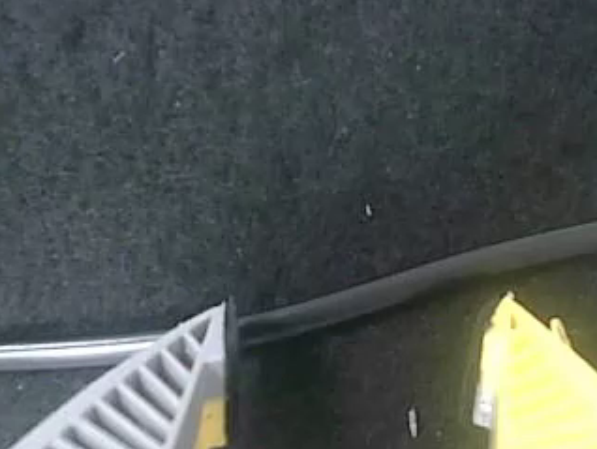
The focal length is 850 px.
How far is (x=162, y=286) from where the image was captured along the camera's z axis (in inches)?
5.29

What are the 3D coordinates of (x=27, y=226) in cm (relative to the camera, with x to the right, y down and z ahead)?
(-4.2, 0.0, 13.5)

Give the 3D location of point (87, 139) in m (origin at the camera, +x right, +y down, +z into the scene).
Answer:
(-0.033, -0.013, 0.135)

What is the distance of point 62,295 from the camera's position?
0.442 feet

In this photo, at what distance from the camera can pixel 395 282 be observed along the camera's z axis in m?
0.13

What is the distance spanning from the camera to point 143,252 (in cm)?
13.4

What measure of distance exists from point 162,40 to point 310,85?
0.02 m

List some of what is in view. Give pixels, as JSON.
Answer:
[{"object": "cable", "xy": [492, 263]}]

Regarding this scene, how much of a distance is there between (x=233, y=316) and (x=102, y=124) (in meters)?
0.04

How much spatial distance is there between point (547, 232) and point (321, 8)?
50 millimetres

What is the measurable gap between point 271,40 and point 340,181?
25mm

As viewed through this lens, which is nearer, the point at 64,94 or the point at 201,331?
the point at 201,331

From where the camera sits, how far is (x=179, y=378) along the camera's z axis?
0.347ft

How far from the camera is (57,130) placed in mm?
135

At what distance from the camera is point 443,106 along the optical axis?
13.3 centimetres

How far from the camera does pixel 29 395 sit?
13.5 centimetres
